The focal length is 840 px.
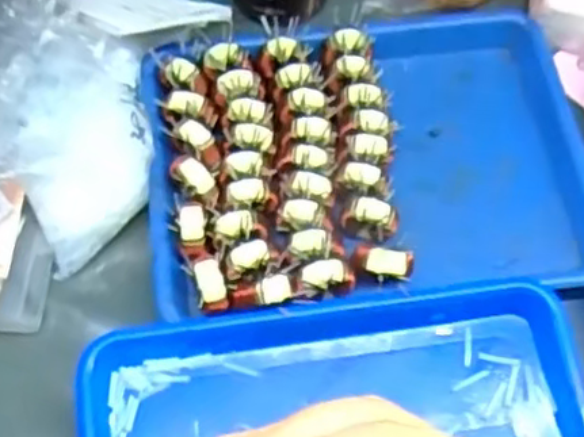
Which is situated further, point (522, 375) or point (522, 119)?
point (522, 119)

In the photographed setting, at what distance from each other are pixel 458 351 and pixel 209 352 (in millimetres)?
172

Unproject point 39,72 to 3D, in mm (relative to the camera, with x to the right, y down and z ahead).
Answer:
(-186, -108, 624)

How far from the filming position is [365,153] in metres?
0.613

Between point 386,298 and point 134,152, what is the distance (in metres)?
0.211

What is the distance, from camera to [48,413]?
0.597m

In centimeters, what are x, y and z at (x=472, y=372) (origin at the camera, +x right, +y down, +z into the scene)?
(12.4, 10.6, 57.6)

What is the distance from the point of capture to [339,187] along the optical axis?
61.6 cm

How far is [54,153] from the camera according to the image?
1.960 ft

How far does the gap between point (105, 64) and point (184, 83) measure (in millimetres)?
60

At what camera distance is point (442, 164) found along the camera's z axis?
660mm

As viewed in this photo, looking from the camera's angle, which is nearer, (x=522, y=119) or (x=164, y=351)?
(x=164, y=351)

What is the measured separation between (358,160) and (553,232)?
15.9 cm

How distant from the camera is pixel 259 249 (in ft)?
1.919

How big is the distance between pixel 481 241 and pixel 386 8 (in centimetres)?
22.3

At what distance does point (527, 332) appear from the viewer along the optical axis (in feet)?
1.935

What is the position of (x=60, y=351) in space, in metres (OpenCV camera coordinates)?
(-0.168, 0.096, 0.613)

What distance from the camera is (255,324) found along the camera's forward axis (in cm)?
57.8

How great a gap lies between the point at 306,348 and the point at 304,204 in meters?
0.101

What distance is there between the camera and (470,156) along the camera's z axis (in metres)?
0.666

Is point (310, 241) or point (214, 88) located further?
point (214, 88)
